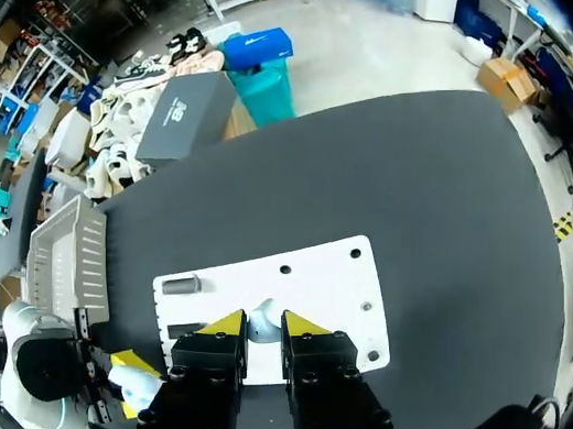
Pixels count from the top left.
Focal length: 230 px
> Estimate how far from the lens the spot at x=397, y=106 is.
11.8 inches.
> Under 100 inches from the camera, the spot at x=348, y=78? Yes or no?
Yes.
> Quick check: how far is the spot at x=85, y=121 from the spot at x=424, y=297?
78.5 inches.
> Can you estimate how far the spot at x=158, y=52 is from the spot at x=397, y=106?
117.3 inches.
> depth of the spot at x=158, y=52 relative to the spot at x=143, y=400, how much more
73.9 inches.
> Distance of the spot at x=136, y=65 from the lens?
30.7 inches.
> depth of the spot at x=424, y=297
8.9 inches.
